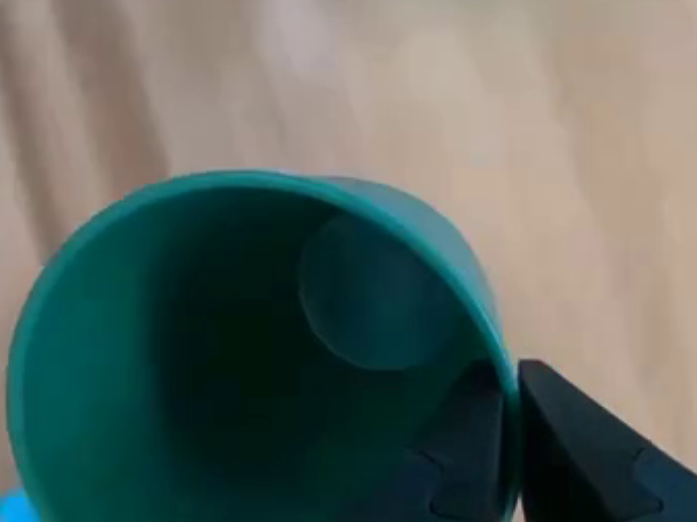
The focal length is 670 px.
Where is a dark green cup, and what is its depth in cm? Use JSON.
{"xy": [256, 324], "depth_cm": 15.5}
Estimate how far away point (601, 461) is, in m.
0.071
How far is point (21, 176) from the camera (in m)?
0.398
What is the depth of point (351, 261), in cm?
16.2
